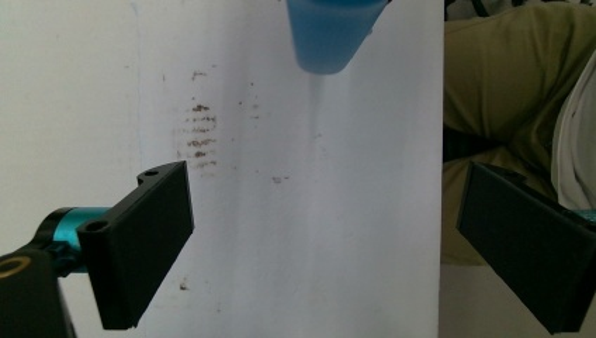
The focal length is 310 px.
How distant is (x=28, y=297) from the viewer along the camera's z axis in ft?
0.176

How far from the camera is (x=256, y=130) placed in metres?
0.298

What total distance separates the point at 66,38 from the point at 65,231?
32.0cm

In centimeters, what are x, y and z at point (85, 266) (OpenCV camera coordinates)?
(-5.0, 2.3, 7.1)

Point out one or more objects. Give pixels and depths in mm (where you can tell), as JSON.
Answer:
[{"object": "stains", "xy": [200, 133], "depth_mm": 299}, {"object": "bottle", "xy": [331, 35]}]

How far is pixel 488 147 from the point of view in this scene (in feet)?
1.615

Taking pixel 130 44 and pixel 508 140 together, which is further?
pixel 508 140

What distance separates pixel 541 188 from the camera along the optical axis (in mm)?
404

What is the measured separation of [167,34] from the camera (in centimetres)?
29.9

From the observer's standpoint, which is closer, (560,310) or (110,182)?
(560,310)

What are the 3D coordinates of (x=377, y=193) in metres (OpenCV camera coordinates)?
(0.079, 0.025, 0.298)

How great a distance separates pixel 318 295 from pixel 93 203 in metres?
0.243

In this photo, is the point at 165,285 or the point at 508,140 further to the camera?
the point at 508,140

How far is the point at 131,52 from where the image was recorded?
299 millimetres

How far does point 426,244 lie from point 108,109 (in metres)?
0.342

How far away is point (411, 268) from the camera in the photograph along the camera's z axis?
0.299 m

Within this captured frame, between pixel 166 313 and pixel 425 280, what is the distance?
0.260 m

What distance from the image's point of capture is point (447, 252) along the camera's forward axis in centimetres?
42.8
